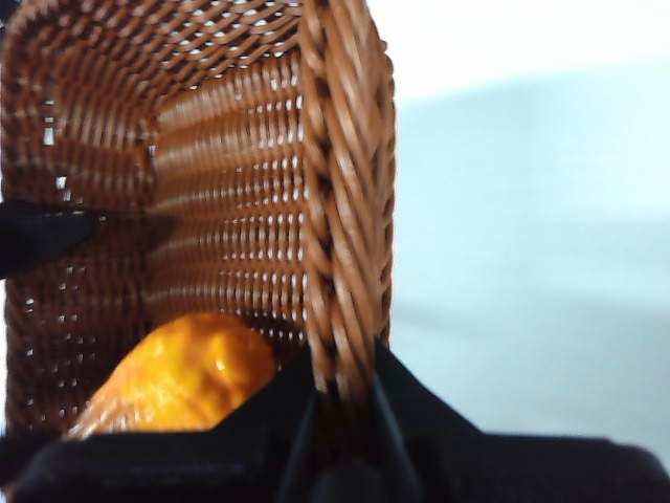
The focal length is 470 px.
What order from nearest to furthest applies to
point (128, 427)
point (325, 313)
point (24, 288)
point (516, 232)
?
point (325, 313)
point (128, 427)
point (24, 288)
point (516, 232)

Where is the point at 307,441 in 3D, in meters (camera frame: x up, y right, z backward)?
(-0.035, -0.007, -0.088)

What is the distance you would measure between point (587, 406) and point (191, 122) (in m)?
0.240

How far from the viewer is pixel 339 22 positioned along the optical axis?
10.2 cm

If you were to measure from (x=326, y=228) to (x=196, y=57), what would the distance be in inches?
5.74

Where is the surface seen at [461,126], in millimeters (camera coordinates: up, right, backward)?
(87, 82, -331)

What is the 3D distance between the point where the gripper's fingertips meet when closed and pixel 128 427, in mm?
73

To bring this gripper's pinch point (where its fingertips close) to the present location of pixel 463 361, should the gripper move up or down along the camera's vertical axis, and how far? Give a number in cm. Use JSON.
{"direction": "down", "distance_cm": 3.6}

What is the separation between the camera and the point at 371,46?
107 mm

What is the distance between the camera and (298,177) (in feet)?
0.609

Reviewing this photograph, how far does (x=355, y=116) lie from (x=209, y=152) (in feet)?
0.441

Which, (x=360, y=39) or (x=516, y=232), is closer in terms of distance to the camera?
(x=360, y=39)

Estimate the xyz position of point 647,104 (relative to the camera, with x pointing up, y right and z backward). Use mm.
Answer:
(83, 174, -271)

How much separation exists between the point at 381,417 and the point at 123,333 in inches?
7.51

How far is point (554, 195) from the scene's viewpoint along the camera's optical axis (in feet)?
0.923

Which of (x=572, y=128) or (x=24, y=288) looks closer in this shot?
(x=24, y=288)

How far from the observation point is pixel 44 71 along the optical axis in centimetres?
21.5

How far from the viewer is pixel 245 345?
0.500ft

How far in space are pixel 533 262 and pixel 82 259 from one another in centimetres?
24.0

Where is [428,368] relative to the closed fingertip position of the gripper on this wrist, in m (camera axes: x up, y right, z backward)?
(-0.042, 0.051, -0.164)

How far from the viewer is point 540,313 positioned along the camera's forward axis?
0.864 ft

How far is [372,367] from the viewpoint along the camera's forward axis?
0.104 meters

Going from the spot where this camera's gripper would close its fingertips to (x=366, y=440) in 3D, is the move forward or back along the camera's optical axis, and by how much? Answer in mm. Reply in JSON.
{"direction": "back", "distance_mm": 23}

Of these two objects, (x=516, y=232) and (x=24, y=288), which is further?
(x=516, y=232)

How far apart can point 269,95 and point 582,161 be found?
0.625 feet

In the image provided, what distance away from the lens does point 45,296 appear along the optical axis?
0.220 metres

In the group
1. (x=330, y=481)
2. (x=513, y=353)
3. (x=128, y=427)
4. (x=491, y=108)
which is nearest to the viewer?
(x=330, y=481)
